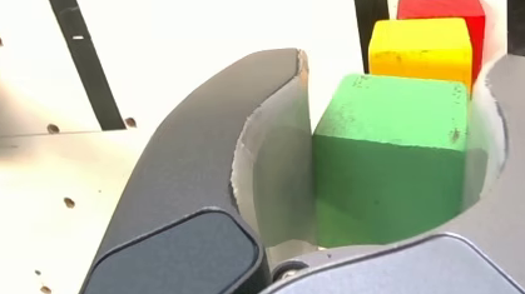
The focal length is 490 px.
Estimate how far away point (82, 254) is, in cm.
40.8
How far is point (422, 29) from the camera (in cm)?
21.4
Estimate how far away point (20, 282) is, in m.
0.441
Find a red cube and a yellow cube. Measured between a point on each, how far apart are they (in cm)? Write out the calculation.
Red cube: pixel (414, 5), depth ≈ 24.6 cm
Yellow cube: pixel (430, 49), depth ≈ 19.5 cm
Difference in the image plane ≈ 2.8 cm
Depth difference = 24.6 - 19.5 = 5.1 cm
Straight-line distance = √(difference in the image plane² + depth difference²) = √(2.8² + 5.1²) = 5.8 cm
